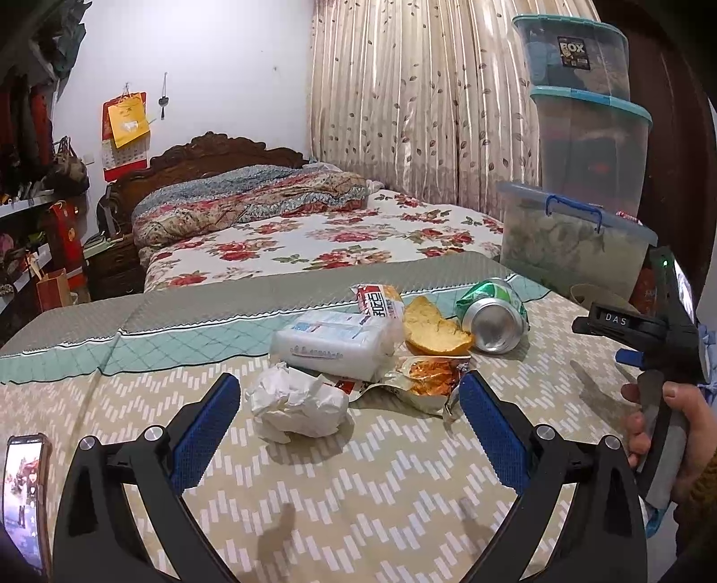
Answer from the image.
In terms of distance to the camera, which is greater: pixel (226,93) or the tabletop at (403,484)?
=> Pixel (226,93).
Tell me the distance from the camera to the crumpled tissue at (298,403). Use cm.
=> Around 15.1 cm.
Which would the camera see as farther away: pixel (291,84) or pixel (135,358)?
=> Pixel (291,84).
Camera distance of pixel (149,224), in cm?
=> Around 100.2 cm.
Would you say pixel (149,174) is behind pixel (287,489), depth-wise, from the camera's view? Return a boolean.
=> True
Range to pixel (132,353), in cm?
=> Around 24.2 cm.
